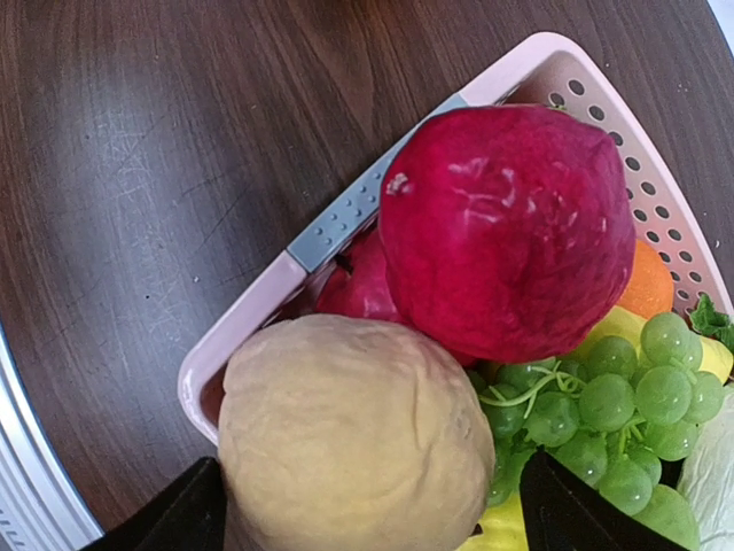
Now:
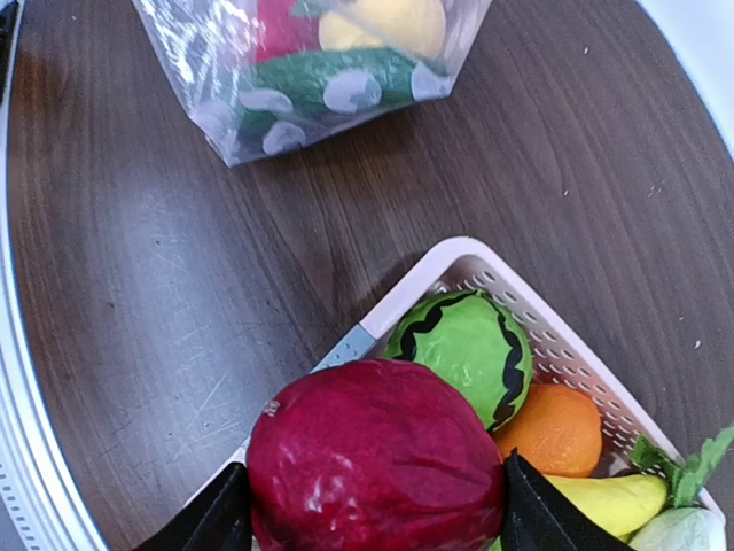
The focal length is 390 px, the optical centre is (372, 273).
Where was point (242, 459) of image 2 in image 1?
[284, 271]
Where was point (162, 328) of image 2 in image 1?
[150, 157]
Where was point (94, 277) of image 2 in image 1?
[68, 106]
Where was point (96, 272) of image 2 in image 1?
[72, 101]
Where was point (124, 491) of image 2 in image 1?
[82, 385]
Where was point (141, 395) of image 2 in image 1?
[113, 247]
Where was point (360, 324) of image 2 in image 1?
[457, 94]
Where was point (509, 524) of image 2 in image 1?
on the gripper
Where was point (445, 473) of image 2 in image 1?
on the gripper
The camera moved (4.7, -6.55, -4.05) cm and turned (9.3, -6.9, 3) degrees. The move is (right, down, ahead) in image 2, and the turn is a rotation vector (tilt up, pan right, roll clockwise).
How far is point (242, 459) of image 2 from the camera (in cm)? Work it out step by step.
In image 1: (284, 271)
Lens distortion: too large to triangulate
Depth ≈ 15.7 cm
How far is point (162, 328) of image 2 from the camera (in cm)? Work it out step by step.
In image 1: (150, 157)
Lens distortion: too large to triangulate
Depth ≈ 24.7 cm
